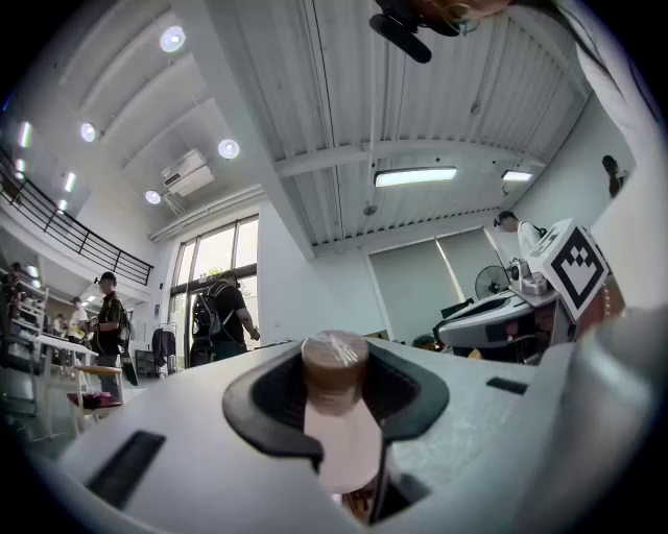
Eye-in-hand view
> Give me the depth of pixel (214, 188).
427.2 centimeters
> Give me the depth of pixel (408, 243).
335.0 centimeters
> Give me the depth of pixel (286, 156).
154.0 centimeters
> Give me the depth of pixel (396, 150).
148.9 centimeters
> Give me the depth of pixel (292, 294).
308.8 centimeters
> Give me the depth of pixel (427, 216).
319.8 centimeters
